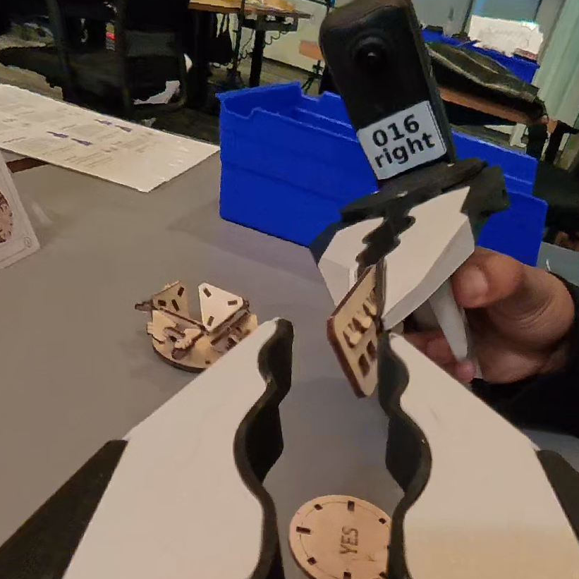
Input: Can you tell if the point at column 261, row 405 is closer to the camera than the point at column 20, row 40? Yes or no?
Output: yes
Input: Estimate the camera's range to the point at column 84, row 357.
Output: around 0.321 meters
Input: Depth-wise, the point at column 99, row 317 or the point at column 412, row 53: which comes first?
Output: the point at column 412, row 53
Input: Looking at this photo, would you say the point at column 80, row 43 is nearer to the camera than the point at column 564, row 529? Yes or no?
Output: no
Input: Checking: how far is the point at column 412, row 53 from the point at column 564, row 529?
Output: around 0.251 meters
